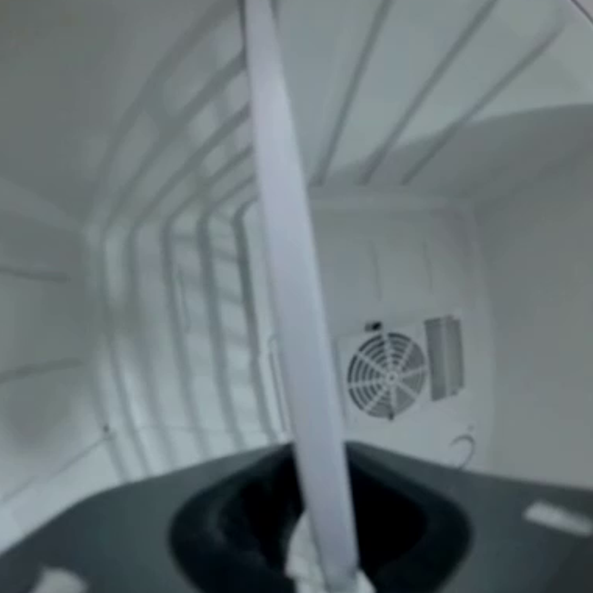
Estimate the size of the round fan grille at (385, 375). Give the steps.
Physical size ≈ 8.1 cm
Edges: (362, 411), (410, 339)
Apparent size = √((410 − 362)² + (411 − 339)²) = 87 px
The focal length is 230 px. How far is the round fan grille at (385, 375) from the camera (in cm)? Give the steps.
Depth = focal length × physical size / apparent size = 230 × 8.1 / 87 = 21.4 cm
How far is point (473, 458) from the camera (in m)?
0.230
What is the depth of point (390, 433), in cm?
21.5
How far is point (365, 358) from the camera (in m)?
0.207
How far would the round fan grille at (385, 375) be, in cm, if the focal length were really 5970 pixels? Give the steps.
Depth = focal length × physical size / apparent size = 5970 × 8.1 / 87 = 555.8 cm
